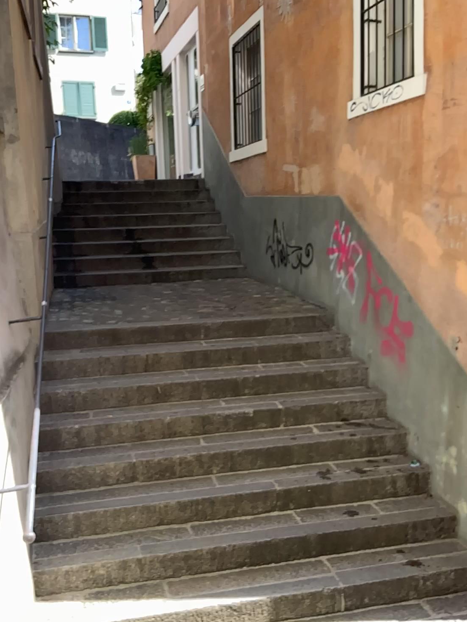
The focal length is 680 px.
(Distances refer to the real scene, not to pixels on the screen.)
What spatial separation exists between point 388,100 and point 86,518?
3458mm

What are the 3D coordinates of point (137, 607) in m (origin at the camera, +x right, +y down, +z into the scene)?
(-0.51, 1.57, 3.58)

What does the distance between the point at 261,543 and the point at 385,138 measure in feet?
9.56

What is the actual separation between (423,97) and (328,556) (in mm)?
2926

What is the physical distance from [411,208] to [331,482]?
6.21 ft

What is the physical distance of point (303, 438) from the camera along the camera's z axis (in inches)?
185

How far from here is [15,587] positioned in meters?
2.97

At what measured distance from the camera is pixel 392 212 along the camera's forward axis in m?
4.87

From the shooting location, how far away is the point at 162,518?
4060 millimetres

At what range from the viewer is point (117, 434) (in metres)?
4.54

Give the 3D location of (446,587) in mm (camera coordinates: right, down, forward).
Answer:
(1235, 1612, 3979)

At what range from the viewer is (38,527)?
12.9 ft

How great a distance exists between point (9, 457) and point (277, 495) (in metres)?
1.72

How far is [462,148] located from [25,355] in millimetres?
3097

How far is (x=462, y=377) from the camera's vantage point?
13.5 feet

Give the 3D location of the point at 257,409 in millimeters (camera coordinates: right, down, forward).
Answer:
(177, 711, 4908)

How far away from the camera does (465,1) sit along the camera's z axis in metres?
4.02

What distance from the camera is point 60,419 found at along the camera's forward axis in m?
4.60
